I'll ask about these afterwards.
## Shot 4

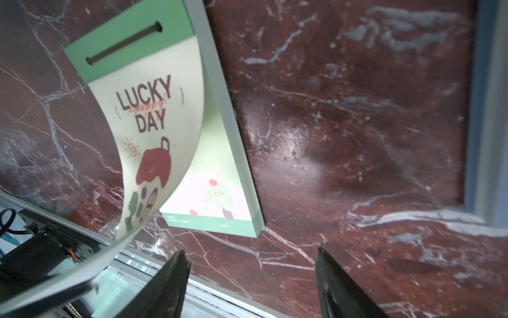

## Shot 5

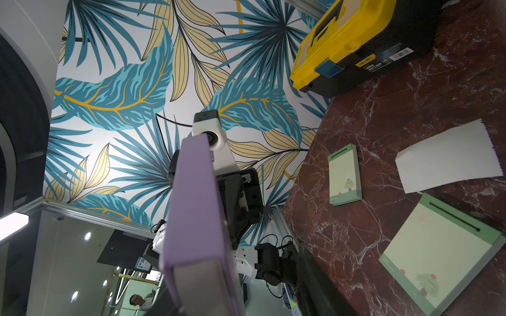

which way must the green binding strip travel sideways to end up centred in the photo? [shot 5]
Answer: left
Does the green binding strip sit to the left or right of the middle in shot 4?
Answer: left
